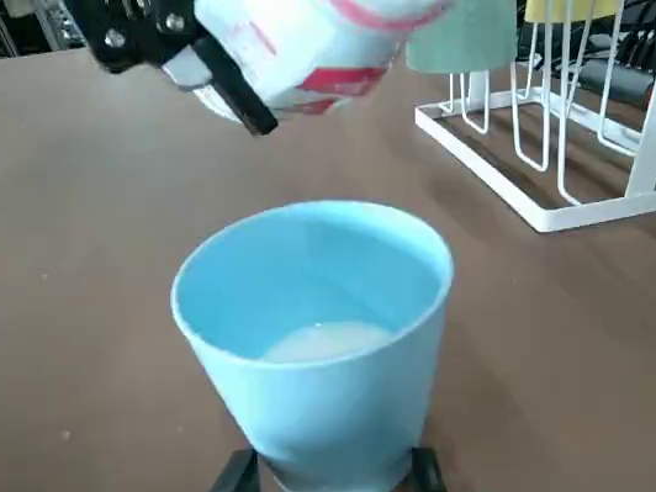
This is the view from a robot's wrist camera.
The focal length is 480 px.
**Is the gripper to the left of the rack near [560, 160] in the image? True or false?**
true

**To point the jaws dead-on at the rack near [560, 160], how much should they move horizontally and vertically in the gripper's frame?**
right by 13.2 centimeters, then up by 12.4 centimeters

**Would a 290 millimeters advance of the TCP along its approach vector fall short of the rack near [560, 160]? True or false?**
false

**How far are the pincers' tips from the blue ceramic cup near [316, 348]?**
4.0 centimeters

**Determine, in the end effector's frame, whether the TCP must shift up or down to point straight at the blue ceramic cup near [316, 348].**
up

